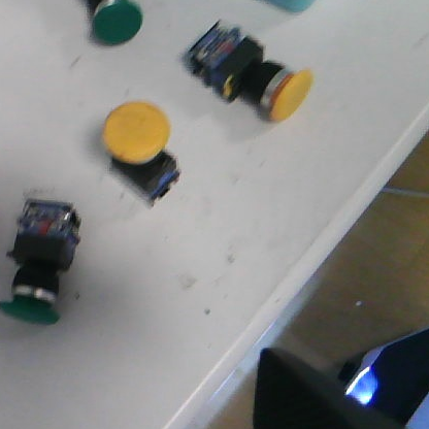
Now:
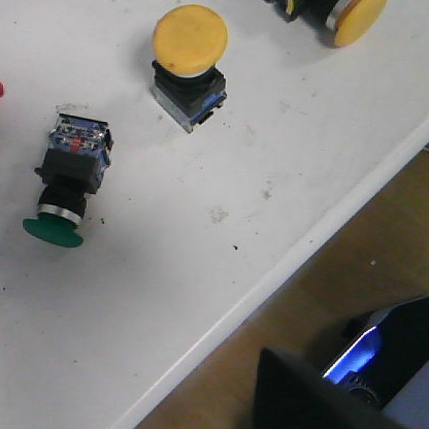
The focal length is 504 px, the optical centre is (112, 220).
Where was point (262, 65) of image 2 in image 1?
[211, 140]
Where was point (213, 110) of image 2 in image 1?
[171, 185]
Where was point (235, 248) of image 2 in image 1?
[207, 311]
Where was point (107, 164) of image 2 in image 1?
[77, 241]
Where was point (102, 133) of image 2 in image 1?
[69, 213]
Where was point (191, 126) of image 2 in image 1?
[152, 200]
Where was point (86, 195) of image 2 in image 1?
[58, 273]
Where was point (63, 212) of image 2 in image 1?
[37, 292]
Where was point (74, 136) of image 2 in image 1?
[42, 219]
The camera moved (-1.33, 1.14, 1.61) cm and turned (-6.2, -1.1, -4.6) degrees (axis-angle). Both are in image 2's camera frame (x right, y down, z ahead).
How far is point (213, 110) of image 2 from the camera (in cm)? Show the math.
In image 1: (171, 185)
Lens distortion: small
Without the rotation = (171, 185) rotated by (6.2, 1.1, 4.6) degrees = (187, 135)
Parallax in x = 187 - 213 = -26 px
Pixels from centre = 187 - 112 = 75 px
Depth = (focal length * move right - pixels from centre * move ahead) / parallax = (504 * (-1.33) - 75 * 1.61) / (-26) = (-670.32 - 120.75) / (-26) = -791.07 / (-26) = 30.4 cm
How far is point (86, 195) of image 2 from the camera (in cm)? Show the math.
In image 1: (58, 273)
Lens distortion: small
Without the rotation = (58, 273) rotated by (6.2, 1.1, 4.6) degrees = (66, 214)
Parallax in x = 66 - 86 = -20 px
Pixels from centre = 66 - 112 = -46 px
Depth = (focal length * move right - pixels from centre * move ahead) / parallax = (504 * (-1.33) - (-46) * 1.61) / (-20) = (-670.32 - (-74.06)) / (-20) = -596.26 / (-20) = 29.8 cm
